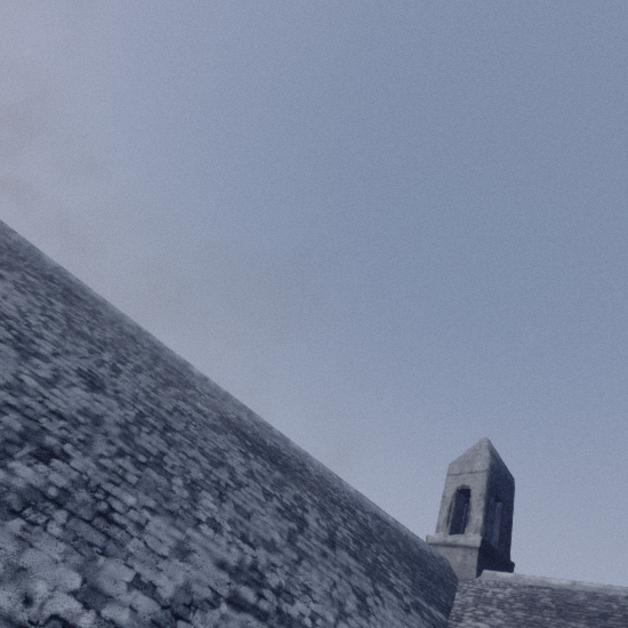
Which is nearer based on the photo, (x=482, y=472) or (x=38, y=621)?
(x=38, y=621)

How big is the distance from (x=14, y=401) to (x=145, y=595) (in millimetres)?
2697

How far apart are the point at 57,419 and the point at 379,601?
18.9 feet

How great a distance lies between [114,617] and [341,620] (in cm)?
331

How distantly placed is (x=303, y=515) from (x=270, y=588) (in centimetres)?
200

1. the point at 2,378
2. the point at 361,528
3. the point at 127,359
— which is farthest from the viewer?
the point at 361,528

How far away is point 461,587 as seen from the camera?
881 centimetres

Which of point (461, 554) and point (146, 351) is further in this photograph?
point (461, 554)

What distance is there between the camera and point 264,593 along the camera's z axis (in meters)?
4.81

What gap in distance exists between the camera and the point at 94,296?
27.1 ft

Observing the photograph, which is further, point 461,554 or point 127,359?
point 461,554

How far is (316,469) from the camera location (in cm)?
899

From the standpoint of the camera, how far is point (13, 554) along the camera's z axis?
3.31 meters

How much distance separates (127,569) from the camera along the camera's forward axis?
12.7 feet

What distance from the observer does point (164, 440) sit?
5954 millimetres

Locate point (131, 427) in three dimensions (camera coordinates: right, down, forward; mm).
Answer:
(-2701, 1685, 5662)

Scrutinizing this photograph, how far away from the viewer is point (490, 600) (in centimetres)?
781

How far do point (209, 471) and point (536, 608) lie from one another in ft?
21.9

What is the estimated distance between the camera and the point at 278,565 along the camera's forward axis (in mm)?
5361

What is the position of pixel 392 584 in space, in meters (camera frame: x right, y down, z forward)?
(1.48, 5.03, 7.03)

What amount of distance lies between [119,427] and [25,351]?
1.74 meters

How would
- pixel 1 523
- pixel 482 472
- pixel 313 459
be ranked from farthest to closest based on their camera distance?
1. pixel 482 472
2. pixel 313 459
3. pixel 1 523

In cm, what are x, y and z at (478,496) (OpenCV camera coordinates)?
(477, 523, 1059)
